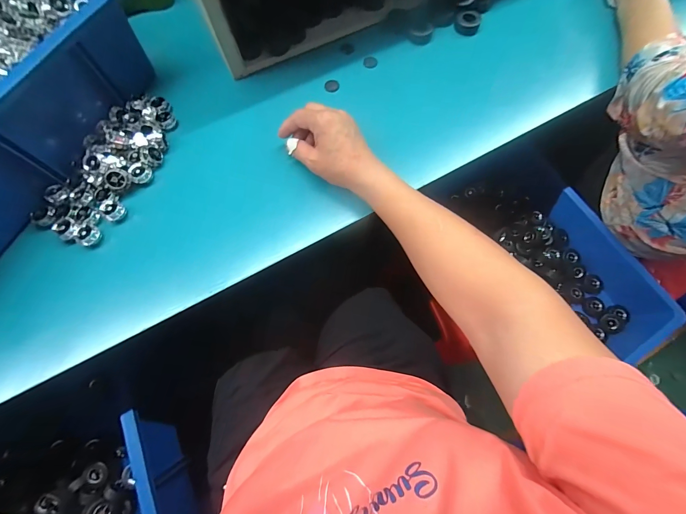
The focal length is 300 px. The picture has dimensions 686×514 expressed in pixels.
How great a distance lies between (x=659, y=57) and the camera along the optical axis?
1.288 feet

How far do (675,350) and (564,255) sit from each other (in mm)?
919

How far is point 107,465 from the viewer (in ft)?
1.56

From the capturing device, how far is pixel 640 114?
1.327ft

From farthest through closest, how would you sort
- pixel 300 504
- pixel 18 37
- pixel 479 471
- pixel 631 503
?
pixel 18 37 > pixel 300 504 > pixel 479 471 > pixel 631 503

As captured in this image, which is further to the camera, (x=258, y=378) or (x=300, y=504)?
(x=258, y=378)

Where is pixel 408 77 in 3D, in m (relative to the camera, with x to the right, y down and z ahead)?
(0.102, -0.276, 0.458)

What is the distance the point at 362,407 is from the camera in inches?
13.05

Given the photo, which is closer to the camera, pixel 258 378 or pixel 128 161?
pixel 128 161

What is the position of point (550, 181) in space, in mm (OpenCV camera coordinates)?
(432, -157, 619)

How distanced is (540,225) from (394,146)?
1.263 ft

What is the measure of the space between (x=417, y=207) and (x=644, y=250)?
57.3 cm

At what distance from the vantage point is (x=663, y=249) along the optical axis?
546 mm

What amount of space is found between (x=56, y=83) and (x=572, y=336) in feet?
1.85

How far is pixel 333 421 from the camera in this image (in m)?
0.31

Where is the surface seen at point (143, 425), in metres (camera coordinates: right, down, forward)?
(-0.282, 0.239, 0.422)

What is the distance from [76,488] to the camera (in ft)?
1.53

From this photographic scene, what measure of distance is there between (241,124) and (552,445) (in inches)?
19.28

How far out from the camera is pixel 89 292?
0.42m

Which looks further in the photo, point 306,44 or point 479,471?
point 306,44

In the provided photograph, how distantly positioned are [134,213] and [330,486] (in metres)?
0.38

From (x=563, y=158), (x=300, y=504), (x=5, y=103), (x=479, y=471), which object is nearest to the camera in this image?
(x=479, y=471)

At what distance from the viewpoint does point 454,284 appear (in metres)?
0.29
